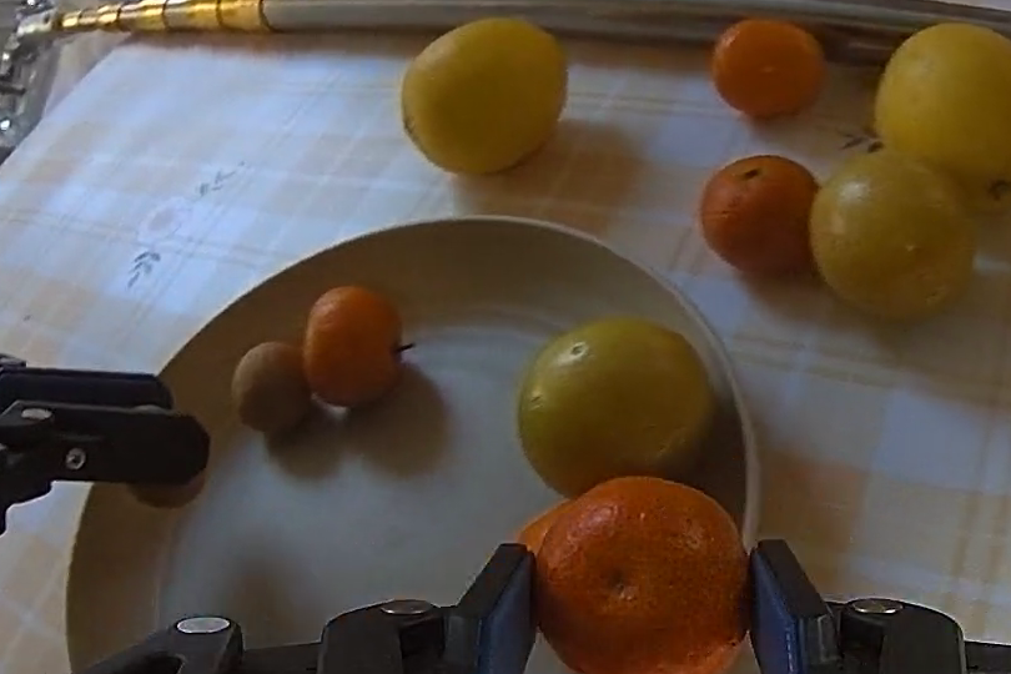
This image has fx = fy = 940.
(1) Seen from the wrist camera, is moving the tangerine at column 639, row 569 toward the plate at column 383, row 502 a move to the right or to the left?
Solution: Left.
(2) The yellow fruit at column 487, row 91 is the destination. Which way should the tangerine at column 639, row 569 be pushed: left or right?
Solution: Left.
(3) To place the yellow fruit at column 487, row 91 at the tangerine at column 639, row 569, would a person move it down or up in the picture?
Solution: Down.
